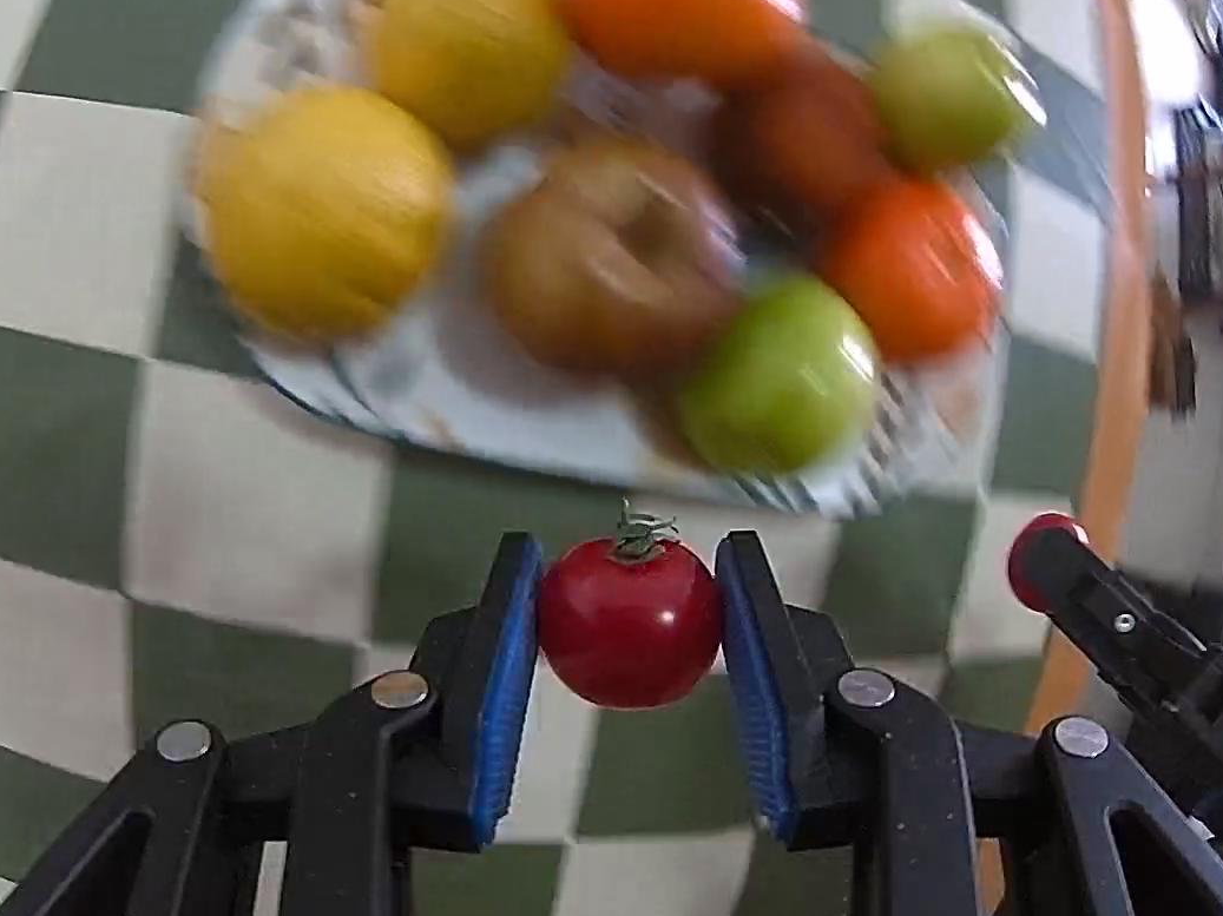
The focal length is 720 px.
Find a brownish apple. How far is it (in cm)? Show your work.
Position in the image: (613, 267)
Edges: (530, 354), (707, 177)
Size in pixels = sqrt((707 - 530)^2 + (354 - 177)^2) = 250 px
True size: about 6.7 cm
Depth = focal length * true size / size in pixels = 720 * 6.7 / 250 = 19.3 cm
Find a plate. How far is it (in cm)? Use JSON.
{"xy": [442, 377], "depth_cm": 20.4}
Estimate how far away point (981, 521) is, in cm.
29.7
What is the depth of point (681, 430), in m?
0.227
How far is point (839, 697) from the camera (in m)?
0.077
